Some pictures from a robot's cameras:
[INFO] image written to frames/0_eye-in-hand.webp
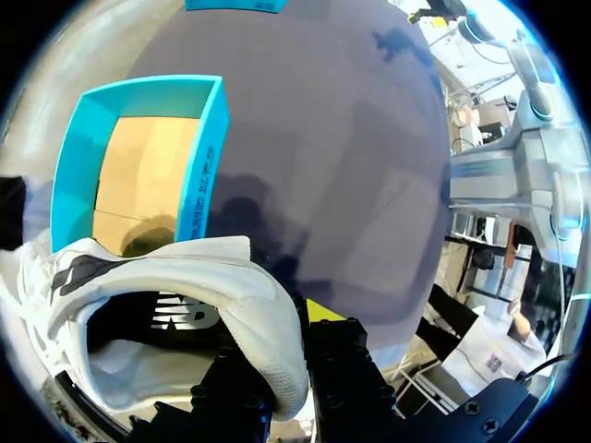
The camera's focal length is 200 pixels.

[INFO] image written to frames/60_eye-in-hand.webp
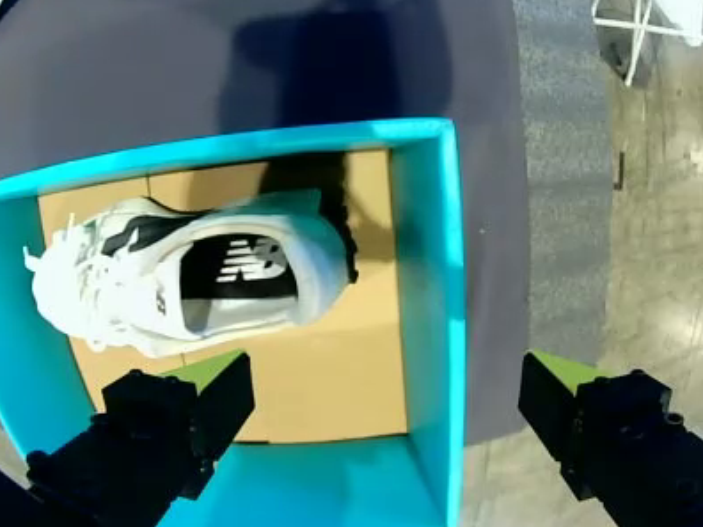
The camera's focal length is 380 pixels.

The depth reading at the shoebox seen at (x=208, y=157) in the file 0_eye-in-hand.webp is 24.7 cm.
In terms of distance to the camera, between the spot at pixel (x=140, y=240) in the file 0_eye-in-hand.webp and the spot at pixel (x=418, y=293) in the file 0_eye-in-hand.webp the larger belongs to the spot at pixel (x=418, y=293) in the file 0_eye-in-hand.webp.
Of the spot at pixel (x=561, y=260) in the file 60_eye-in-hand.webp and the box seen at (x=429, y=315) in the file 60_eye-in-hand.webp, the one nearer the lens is the box seen at (x=429, y=315) in the file 60_eye-in-hand.webp.
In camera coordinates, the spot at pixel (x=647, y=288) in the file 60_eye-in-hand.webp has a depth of 124.3 cm.
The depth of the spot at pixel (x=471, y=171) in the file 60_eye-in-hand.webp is 30.6 cm.
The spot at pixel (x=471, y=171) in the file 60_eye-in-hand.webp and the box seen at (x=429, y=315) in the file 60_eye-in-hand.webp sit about 14.8 cm from each other.
